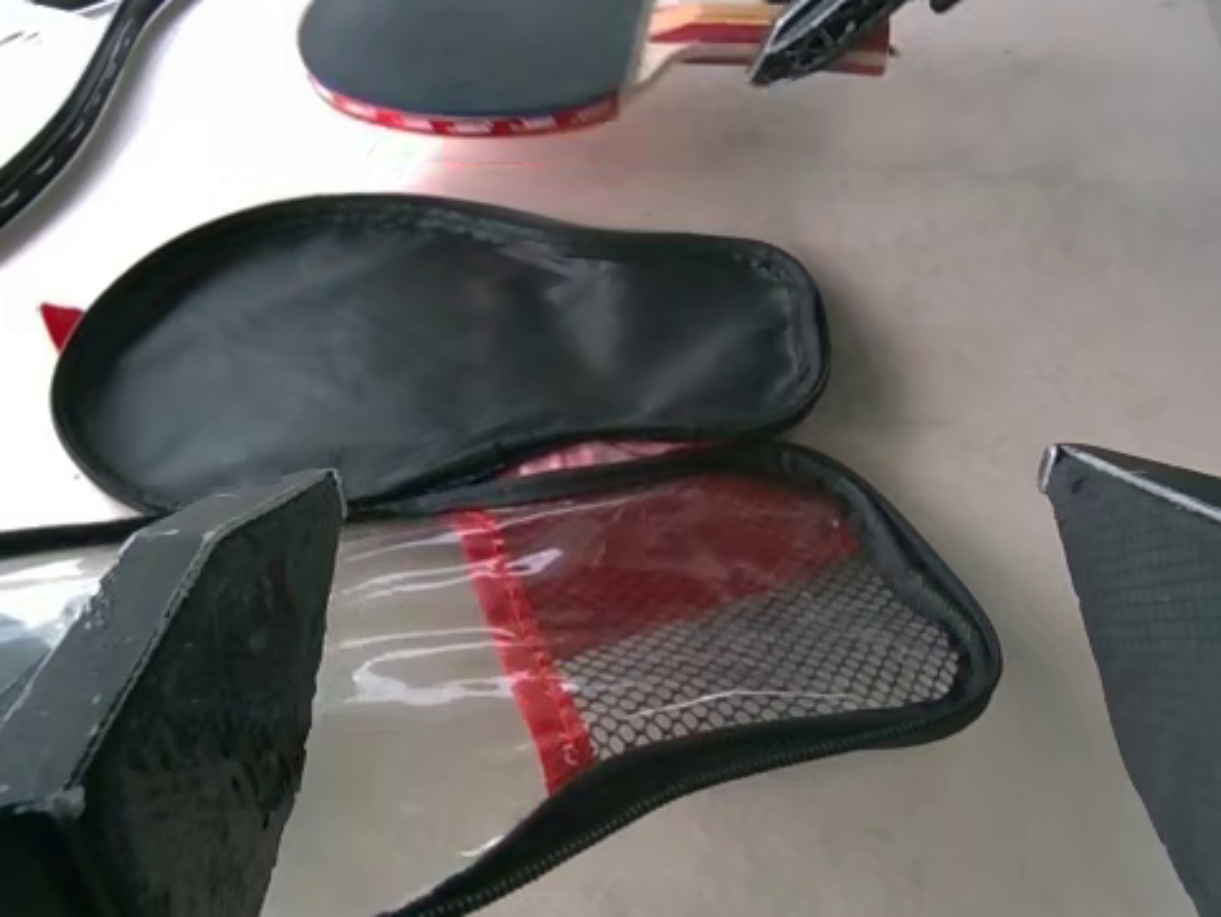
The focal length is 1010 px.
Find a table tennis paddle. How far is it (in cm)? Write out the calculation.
Location: (472, 39)
Opposite edges: (300, 36), (763, 36)
Span in pixels = 763 − 300 = 463 px
True span ≈ 19.2 cm
Depth = focal length × true span ÷ span in pixels = 1010 × 19.2 ÷ 463 = 41.9 cm
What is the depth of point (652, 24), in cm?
41.5
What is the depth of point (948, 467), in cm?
29.7
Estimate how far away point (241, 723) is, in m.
0.076
